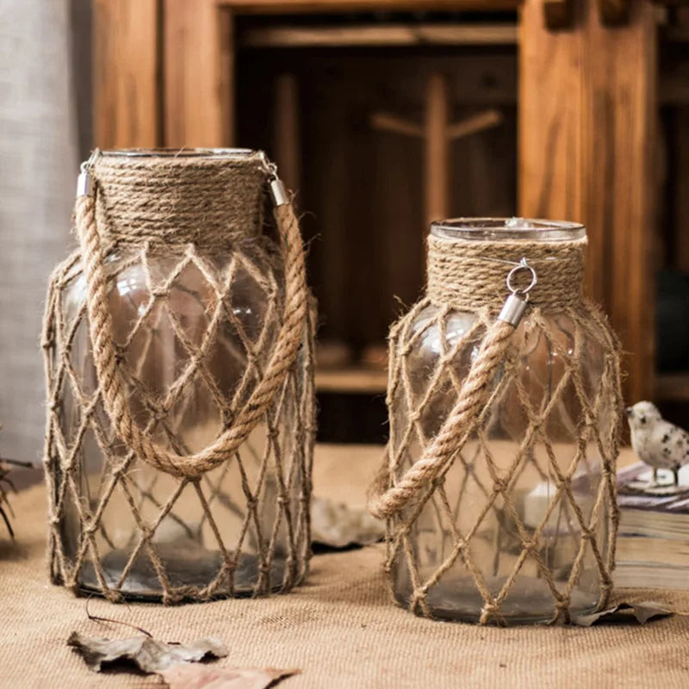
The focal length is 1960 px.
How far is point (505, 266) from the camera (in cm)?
111.9
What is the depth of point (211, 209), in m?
1.174
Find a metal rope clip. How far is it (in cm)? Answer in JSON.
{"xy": [517, 295], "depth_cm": 111.2}
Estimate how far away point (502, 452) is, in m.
1.148
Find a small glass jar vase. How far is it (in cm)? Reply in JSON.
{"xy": [181, 383], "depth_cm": 115.1}
